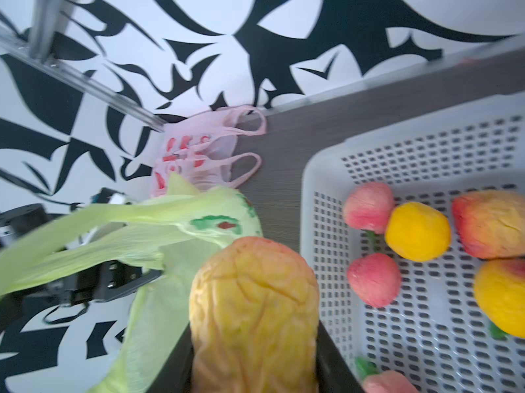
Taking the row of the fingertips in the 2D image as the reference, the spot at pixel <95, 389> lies below it.
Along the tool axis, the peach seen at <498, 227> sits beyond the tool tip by 111 mm.
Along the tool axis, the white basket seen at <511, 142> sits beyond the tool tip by 156 mm.
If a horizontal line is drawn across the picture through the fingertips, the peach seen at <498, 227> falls above it.
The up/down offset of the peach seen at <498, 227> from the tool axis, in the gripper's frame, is 26 mm down.
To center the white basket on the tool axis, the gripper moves 244 mm to the right and 37 mm up.
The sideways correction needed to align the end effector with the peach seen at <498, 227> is 218 mm to the right.
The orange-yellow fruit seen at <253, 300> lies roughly 26 mm from the fingertips.
